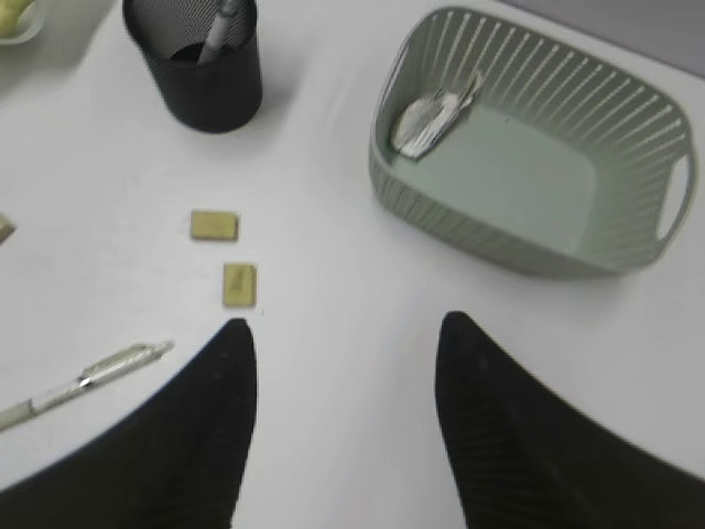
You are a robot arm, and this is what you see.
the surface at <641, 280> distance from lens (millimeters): 433
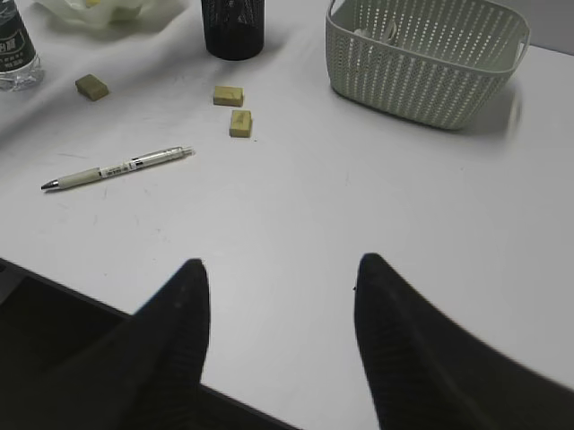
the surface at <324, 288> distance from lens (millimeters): 369
